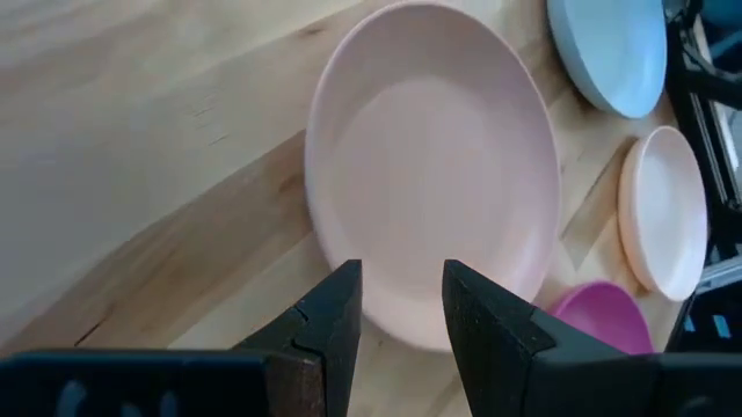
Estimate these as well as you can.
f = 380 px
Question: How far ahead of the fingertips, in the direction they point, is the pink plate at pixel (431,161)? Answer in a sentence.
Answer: The approach depth from the fingertips to the pink plate at pixel (431,161) is about 0.137 m.

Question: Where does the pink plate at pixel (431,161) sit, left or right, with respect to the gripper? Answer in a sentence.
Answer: In this image, the pink plate at pixel (431,161) sits on the gripper's right.

